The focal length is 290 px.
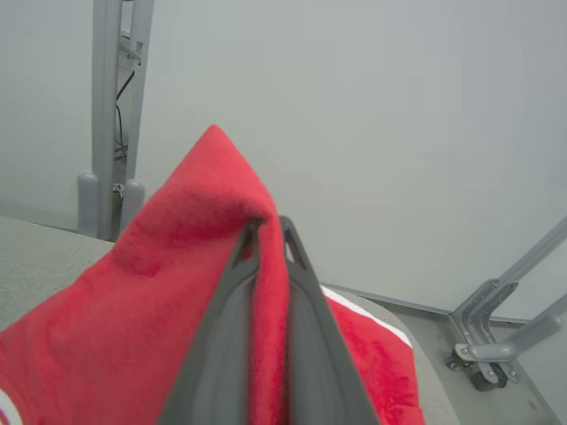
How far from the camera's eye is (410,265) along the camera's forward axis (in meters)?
0.790

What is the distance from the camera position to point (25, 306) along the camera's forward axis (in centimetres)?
20.8

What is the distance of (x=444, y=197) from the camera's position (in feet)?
2.199

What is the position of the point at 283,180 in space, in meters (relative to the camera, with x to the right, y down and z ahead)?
(0.000, -0.068, 0.607)

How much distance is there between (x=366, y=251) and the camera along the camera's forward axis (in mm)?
745

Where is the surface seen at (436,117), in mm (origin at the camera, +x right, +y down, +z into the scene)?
(293, -182, 559)

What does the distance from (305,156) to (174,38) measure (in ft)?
1.000

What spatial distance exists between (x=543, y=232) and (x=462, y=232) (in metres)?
0.232

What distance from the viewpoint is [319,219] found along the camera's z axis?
2.214 feet

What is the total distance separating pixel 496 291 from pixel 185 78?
37.82 inches

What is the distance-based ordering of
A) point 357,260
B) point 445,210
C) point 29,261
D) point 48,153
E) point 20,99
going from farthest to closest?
point 357,260 → point 445,210 → point 48,153 → point 20,99 → point 29,261

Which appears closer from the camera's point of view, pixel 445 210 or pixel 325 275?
pixel 445 210

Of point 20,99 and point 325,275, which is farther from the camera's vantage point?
point 325,275

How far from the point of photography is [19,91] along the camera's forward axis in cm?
44.8

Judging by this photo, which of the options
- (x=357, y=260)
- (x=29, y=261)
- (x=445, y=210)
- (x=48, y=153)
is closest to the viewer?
(x=29, y=261)

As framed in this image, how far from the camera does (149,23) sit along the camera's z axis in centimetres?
42.7

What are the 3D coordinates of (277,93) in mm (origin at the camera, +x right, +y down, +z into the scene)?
(-10, -210, 506)

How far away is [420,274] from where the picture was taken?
81.6 centimetres

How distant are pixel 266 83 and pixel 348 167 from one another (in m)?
0.235

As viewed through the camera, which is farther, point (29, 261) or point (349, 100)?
point (349, 100)

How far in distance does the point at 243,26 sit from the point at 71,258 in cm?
40.4

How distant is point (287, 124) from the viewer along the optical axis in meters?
0.539

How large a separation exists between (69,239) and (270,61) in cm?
39.3
